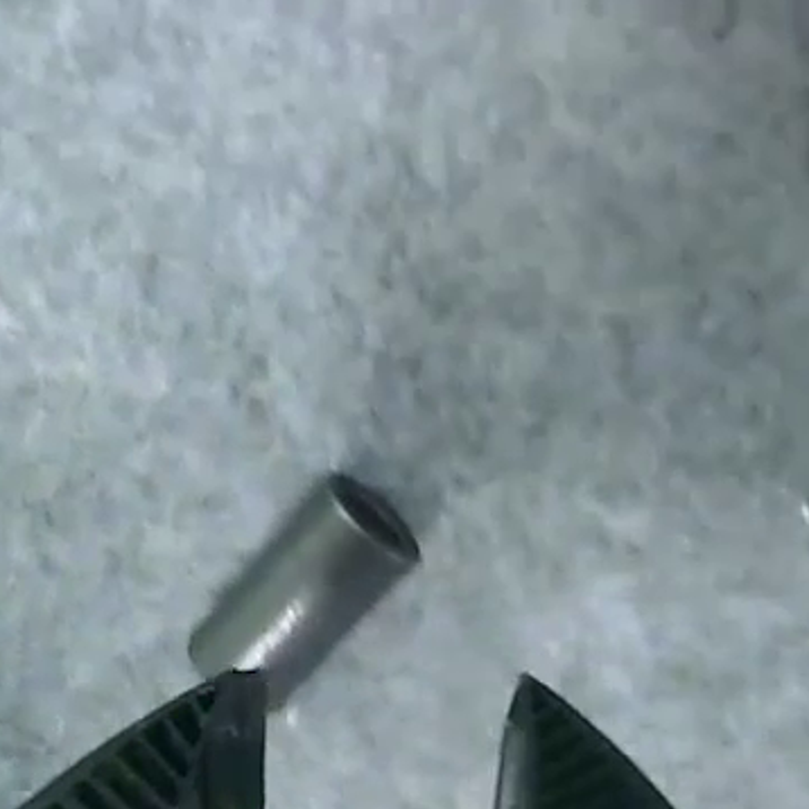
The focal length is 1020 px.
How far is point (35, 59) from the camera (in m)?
0.135
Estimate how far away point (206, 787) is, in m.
0.114
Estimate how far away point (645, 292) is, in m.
0.140
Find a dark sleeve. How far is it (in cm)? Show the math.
Pixel: (308, 586)
Endpoints: (257, 551), (344, 634)
Size in pixels = √((344 − 257)² + (634 − 551)²) = 120 px
True size ≈ 1.7 cm
Depth = focal length × true size ÷ size in pixels = 1020 × 1.7 ÷ 120 = 14.4 cm
